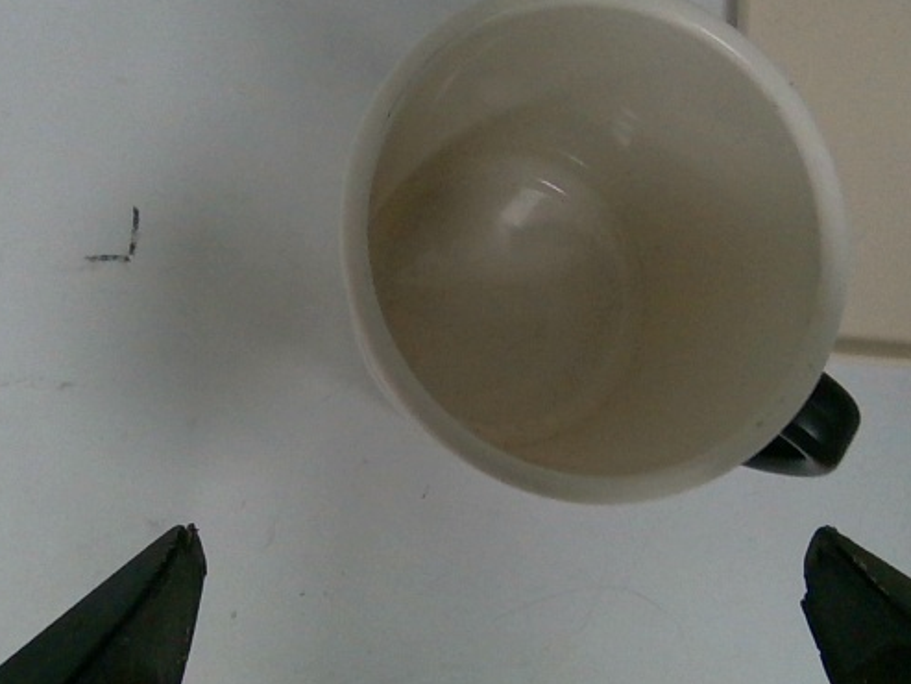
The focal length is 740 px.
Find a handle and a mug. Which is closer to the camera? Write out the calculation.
Handle: pixel (812, 444), depth ≈ 15.7 cm
Mug: pixel (597, 244), depth ≈ 21.6 cm
Compare the depths: 15.7 < 21.6
Closer: handle
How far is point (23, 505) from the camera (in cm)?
19.7
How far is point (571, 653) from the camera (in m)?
0.217
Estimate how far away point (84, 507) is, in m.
0.200
